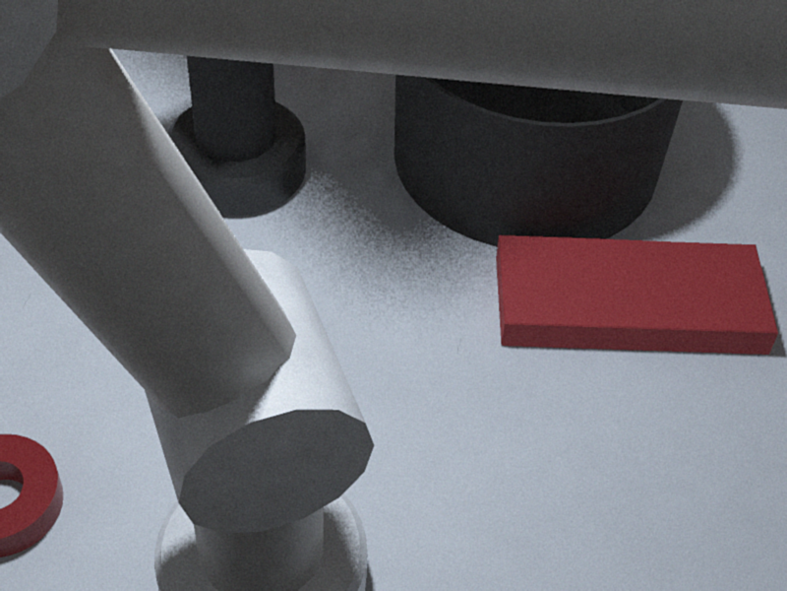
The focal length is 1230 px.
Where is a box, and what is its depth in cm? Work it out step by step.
Position in the image: (633, 295)
Opposite edges: (498, 290), (769, 299)
Size in the image = √((769 − 498)² + (299 − 290)²) = 271 px
True size ≈ 17.4 cm
Depth = focal length × true size ÷ size in the image = 1230 × 17.4 ÷ 271 = 79.0 cm
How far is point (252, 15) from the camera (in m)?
0.342
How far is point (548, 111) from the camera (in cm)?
93.1
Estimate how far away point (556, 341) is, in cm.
77.9
